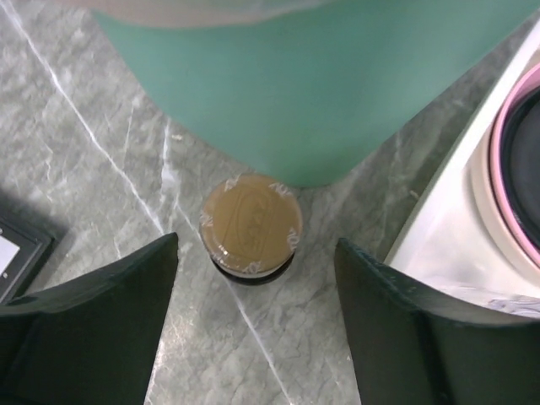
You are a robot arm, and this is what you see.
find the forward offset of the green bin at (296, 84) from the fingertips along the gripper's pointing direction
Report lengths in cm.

Around 1.6 centimetres forward.

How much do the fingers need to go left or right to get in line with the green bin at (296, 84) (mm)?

15 millimetres right.

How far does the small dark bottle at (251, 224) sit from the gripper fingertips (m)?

approx 0.063 metres

